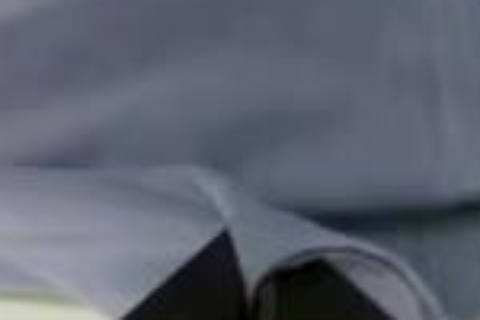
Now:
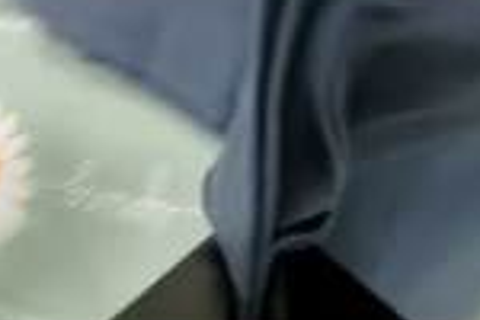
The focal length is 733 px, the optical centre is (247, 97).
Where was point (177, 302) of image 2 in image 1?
on the gripper
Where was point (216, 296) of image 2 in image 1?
on the gripper
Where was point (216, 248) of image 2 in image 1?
on the gripper
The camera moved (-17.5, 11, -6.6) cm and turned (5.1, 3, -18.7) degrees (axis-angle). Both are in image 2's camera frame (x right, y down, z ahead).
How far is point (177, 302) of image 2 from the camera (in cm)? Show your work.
Match in image 1: it moves with the camera, so can't triangulate
Estimated depth ≈ 14.0 cm
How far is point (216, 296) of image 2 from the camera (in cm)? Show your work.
Match in image 1: it moves with the camera, so can't triangulate
Estimated depth ≈ 14.7 cm
